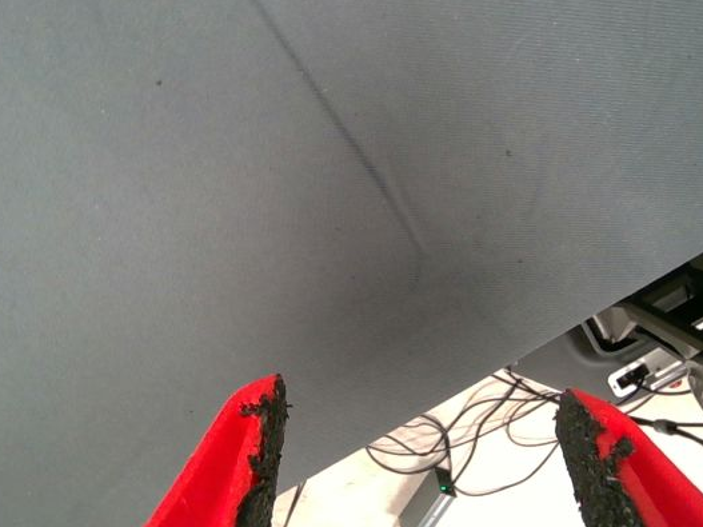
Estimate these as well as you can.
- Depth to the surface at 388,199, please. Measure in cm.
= 20.3
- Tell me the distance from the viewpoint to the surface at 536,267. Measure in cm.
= 21.6
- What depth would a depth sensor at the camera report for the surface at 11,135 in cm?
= 18.8
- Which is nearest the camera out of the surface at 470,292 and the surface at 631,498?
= surface at 631,498
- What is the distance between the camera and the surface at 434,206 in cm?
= 20.5
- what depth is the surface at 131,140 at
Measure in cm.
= 19.0
